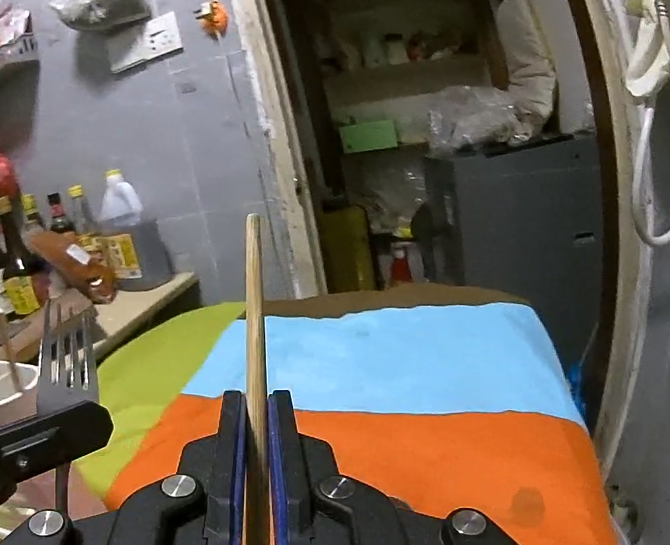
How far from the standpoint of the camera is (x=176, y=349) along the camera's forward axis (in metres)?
0.48

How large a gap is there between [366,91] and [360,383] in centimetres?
181.9

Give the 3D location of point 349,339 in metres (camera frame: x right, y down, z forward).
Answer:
(0.016, 0.068, 0.434)

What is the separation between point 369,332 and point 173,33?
68.9cm

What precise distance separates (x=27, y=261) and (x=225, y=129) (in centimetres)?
49.4

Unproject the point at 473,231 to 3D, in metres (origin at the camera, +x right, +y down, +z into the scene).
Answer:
(0.380, -0.112, 1.116)

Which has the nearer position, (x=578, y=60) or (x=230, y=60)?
(x=230, y=60)

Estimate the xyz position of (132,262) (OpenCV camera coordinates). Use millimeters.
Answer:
(-390, -22, 765)

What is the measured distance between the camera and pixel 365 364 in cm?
39.0

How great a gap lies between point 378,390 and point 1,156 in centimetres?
108.7

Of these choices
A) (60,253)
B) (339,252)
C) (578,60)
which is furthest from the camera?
(339,252)

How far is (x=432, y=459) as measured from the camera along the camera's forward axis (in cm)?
27.0

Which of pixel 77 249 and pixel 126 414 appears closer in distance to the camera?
pixel 126 414

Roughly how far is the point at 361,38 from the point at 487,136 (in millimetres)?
1036

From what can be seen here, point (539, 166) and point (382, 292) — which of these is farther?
point (539, 166)

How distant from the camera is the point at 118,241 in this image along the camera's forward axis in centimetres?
76.0

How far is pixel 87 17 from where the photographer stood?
631 millimetres

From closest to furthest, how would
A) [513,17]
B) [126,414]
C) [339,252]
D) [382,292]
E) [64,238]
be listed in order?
[126,414], [382,292], [64,238], [513,17], [339,252]

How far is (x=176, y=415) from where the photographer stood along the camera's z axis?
344 millimetres

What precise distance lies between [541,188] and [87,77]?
1.16m

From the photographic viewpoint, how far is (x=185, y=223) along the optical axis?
32.94 inches

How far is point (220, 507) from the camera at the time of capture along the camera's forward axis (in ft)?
0.23

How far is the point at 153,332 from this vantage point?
55.9cm
